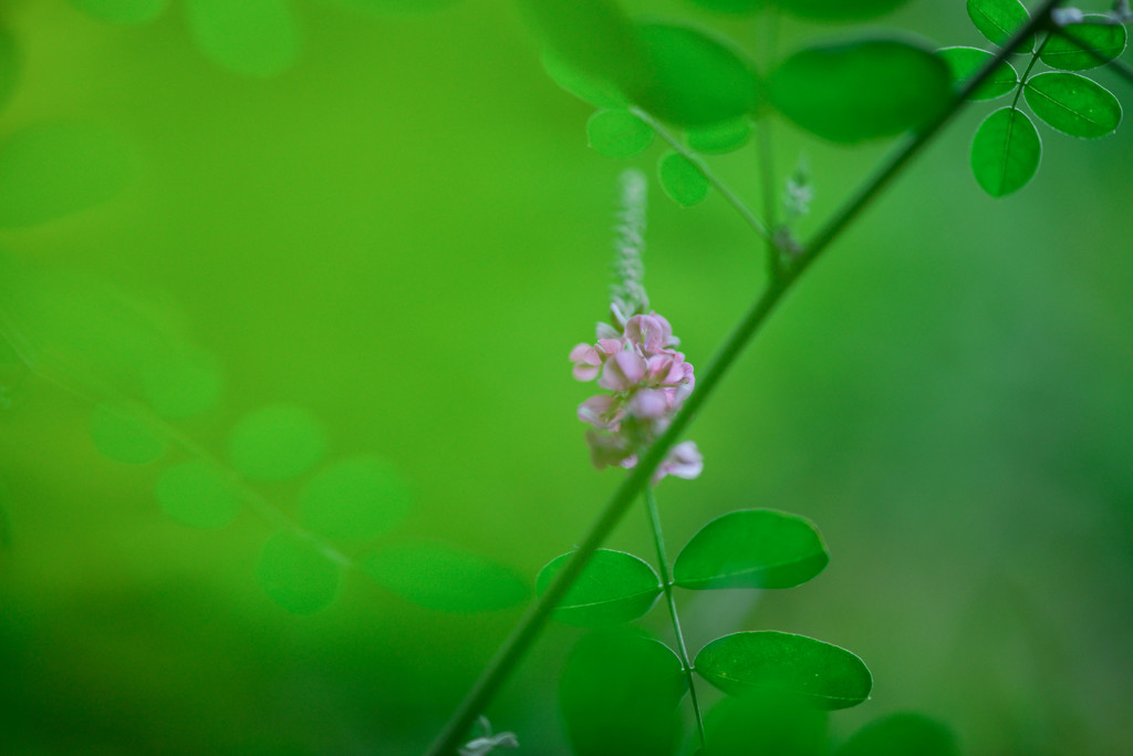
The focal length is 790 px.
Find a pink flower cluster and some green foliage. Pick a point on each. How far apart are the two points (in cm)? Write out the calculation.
Pink flower cluster: pixel (635, 393), depth ≈ 9.6 cm
Green foliage: pixel (785, 669), depth ≈ 10.3 cm
Gap in the image plane ≈ 4.1 cm
Depth gap = 10.3 − 9.6 = 0.7 cm
Straight-line distance = √(gap in the image plane² + depth gap²) = √(4.1² + 0.7²) = 4.2 cm
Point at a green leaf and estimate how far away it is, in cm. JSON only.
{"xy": [861, 90], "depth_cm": 8.2}
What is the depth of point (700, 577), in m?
0.109
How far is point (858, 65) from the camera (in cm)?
8.1
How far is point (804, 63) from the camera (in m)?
0.082
